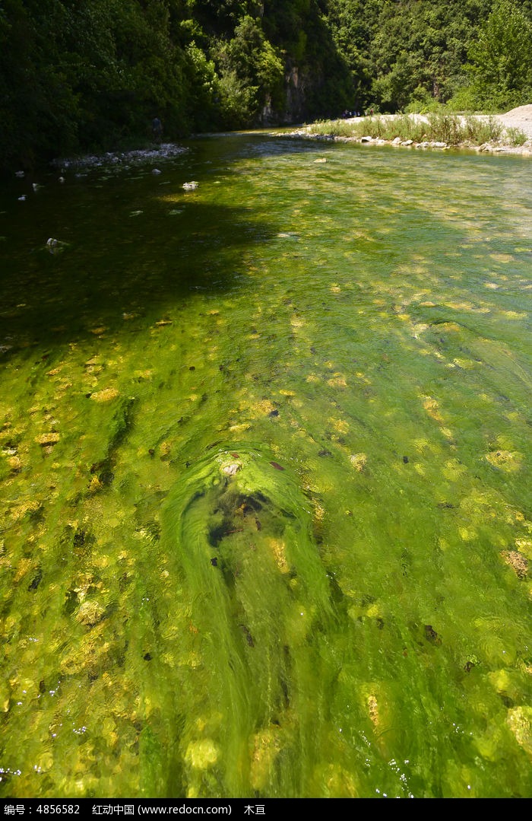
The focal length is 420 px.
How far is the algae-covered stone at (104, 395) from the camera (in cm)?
294.3
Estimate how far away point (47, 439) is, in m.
2.54
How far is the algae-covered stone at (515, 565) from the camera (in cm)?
178.1
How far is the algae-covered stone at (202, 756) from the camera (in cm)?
127.7
